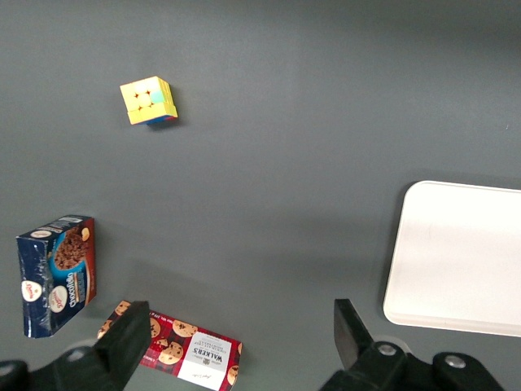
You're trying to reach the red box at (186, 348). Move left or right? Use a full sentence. For alignment with the red box at (186, 348), the direction of travel is left.
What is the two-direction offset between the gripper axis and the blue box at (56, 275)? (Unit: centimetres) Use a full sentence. The alignment correction needed for the blue box at (56, 275) in the tool frame is 30.5 centimetres to the left and 11.7 centimetres down.
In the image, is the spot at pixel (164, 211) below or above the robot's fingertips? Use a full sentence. In the image, the spot at pixel (164, 211) is above the robot's fingertips.
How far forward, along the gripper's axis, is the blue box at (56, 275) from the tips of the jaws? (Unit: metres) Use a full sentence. The along-axis distance from the fingertips to the blue box at (56, 275) works out to 0.308 metres.
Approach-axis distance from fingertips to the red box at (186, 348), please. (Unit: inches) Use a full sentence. For the fingertips to be even with the red box at (186, 348), the arm must advance 13.2 inches.
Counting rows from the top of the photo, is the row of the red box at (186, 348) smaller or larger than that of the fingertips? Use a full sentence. The row number is larger for the red box at (186, 348).
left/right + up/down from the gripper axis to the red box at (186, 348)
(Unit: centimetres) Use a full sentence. To line the gripper up with the red box at (186, 348) in its own frame, it should move 11.7 centimetres to the left and 26.0 centimetres down.
